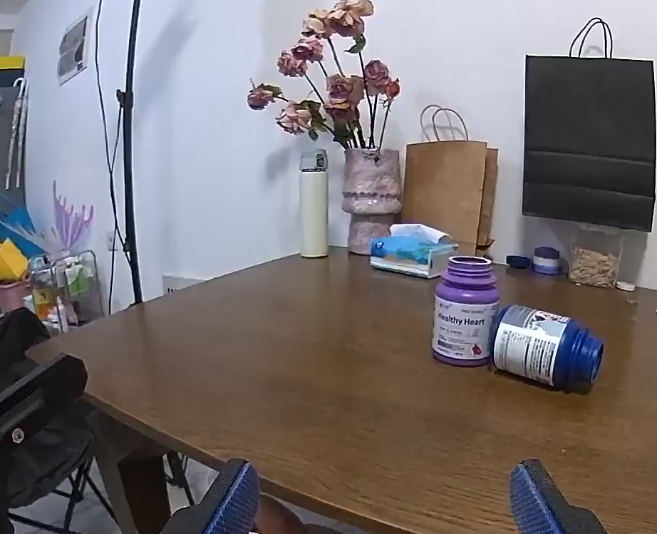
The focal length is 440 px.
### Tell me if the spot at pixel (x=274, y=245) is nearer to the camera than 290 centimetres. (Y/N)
Y

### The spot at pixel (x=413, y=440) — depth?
28.4 centimetres

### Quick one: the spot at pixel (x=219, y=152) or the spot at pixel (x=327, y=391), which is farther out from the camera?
the spot at pixel (x=219, y=152)

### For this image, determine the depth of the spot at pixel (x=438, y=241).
76.5 centimetres

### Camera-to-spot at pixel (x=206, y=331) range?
52.5 centimetres

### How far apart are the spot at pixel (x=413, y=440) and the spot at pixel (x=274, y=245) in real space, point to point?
102.8 centimetres

